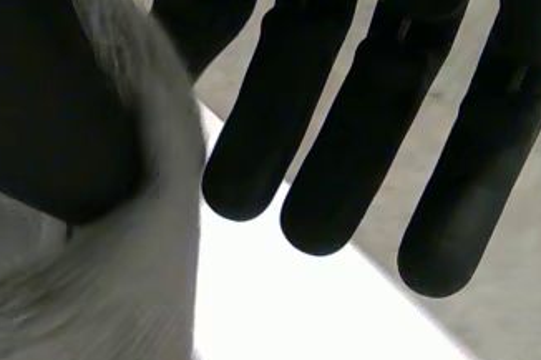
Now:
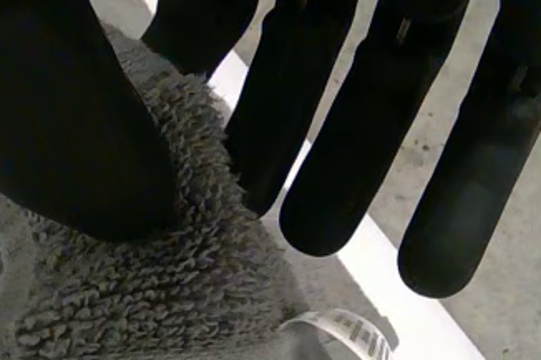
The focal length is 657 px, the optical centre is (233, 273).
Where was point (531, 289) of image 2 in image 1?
out of view
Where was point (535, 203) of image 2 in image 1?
[536, 254]
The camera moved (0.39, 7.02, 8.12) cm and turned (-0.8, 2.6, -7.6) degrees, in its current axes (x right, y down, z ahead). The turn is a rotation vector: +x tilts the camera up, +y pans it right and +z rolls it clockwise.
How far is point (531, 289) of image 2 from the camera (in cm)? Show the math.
In image 1: out of view, so can't triangulate
Depth by eye ≈ 57.0 cm
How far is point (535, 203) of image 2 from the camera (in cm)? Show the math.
In image 1: (536, 254)
Lens distortion: small
With the camera's turn undone = (536, 254) rotated by (0.8, -2.6, 7.6) degrees = (501, 283)
Parallax in y = 283 − 203 = 80 px
Pixels from centre = 283 − 273 = 10 px
Depth = (focal length × move down − pixels from centre × move ahead) ÷ parallax = (657 × 7.02 − 10 × 8.12) ÷ 80 = (4612.14 − 81.2) ÷ 80 = 4530.94 ÷ 80 = 56.6 cm
